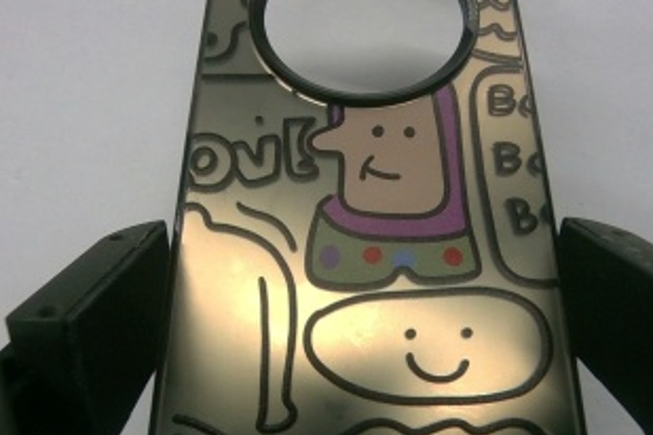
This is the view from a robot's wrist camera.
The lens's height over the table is 14.1 cm.
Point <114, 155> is 0.0 cm above the table.
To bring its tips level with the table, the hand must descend 3.2 cm.
